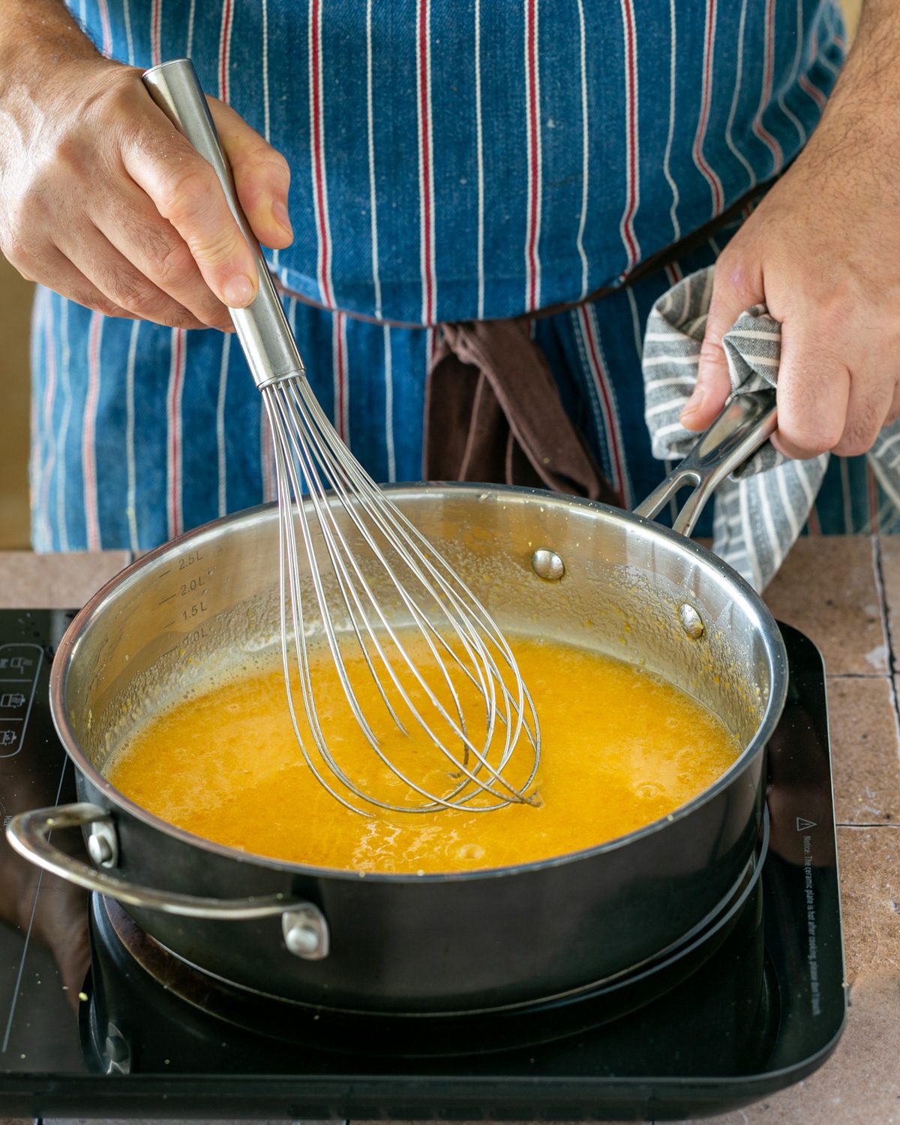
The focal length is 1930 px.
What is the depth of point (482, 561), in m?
0.773
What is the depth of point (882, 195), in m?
0.765
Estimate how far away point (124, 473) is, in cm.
94.4
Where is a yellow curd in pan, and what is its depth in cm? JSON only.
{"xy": [301, 821], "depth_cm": 68.0}
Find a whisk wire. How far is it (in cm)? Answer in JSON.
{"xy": [346, 474], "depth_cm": 70.9}
